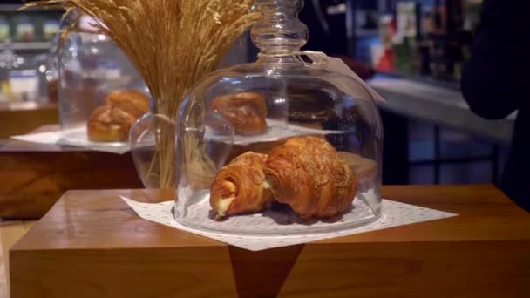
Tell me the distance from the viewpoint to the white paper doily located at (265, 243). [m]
Roughly 1.330 metres
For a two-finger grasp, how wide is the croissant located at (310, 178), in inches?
Roughly 3.3 inches
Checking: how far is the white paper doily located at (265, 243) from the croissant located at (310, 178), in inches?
Roughly 3.9 inches
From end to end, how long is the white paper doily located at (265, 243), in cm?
Roughly 36.5 centimetres
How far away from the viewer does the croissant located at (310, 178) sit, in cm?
Roughly 138.1 centimetres
